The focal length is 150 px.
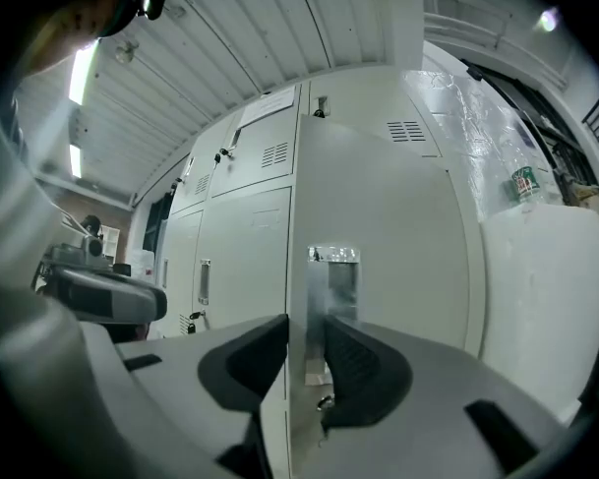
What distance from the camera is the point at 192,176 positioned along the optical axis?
49.8 centimetres

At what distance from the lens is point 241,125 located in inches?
17.14

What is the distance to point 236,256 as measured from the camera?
302 mm

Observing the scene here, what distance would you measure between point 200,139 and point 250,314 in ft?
2.69

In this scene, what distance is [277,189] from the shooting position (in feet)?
0.98

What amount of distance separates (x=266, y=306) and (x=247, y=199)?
9.17 inches

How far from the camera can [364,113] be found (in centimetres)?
26.3

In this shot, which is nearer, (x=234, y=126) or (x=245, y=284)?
(x=245, y=284)

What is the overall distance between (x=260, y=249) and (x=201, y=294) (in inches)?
8.45

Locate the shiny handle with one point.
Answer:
[331,278]

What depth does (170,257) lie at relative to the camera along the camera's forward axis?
442 mm

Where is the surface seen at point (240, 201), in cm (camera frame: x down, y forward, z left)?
(-9.1, 33.5, 13.9)

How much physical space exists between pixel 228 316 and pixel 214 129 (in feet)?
2.44

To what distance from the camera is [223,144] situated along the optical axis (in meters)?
0.45

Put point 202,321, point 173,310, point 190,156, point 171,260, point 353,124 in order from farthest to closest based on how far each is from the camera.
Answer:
point 190,156
point 171,260
point 173,310
point 202,321
point 353,124

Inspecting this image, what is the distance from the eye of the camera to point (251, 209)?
0.32 m

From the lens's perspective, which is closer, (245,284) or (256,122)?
(245,284)

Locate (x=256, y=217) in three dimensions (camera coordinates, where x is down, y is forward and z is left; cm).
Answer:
(-4.5, 30.3, 9.0)
